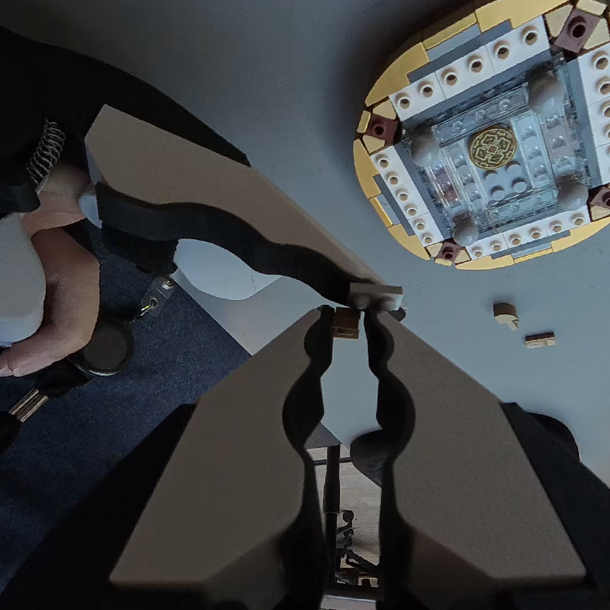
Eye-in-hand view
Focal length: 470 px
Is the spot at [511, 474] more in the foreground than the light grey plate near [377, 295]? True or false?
True.
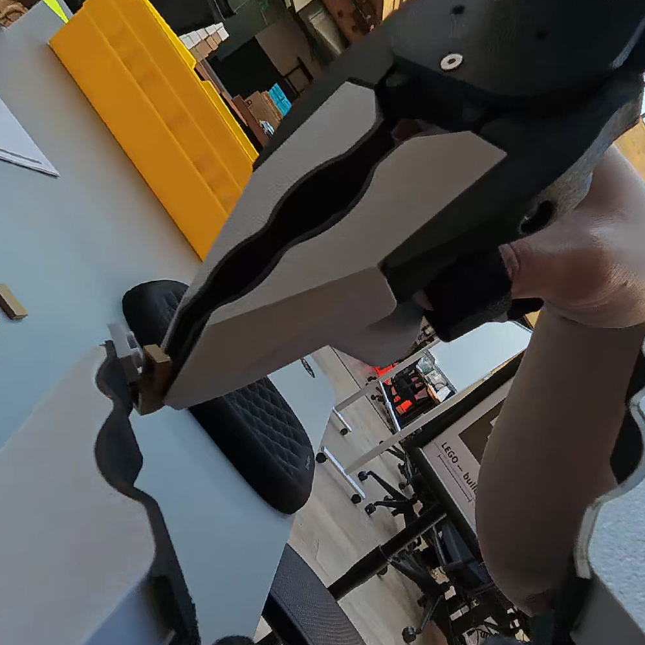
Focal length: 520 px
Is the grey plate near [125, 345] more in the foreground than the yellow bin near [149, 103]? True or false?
True.
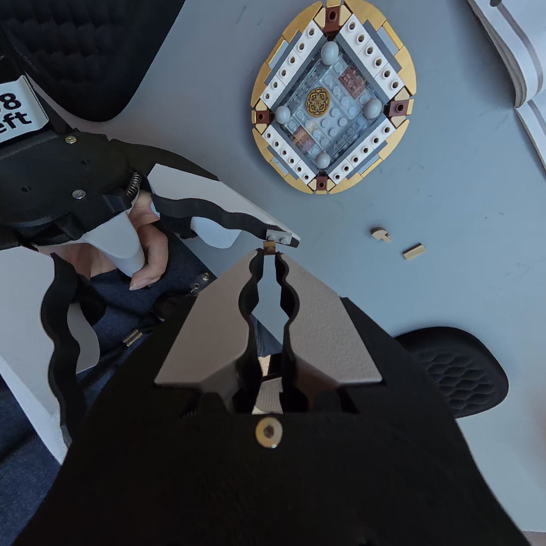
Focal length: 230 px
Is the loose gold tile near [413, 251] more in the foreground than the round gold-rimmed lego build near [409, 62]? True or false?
False.
